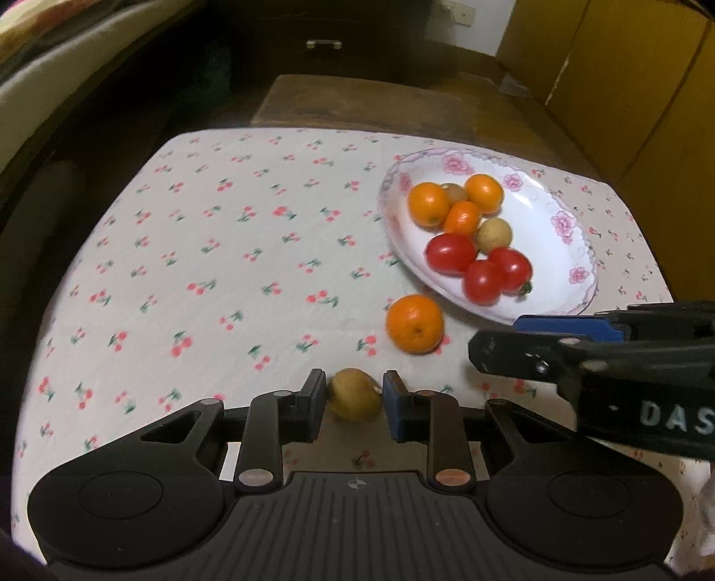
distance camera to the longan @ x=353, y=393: 6 inches
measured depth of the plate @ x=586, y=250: 9 inches
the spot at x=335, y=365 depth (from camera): 8 inches
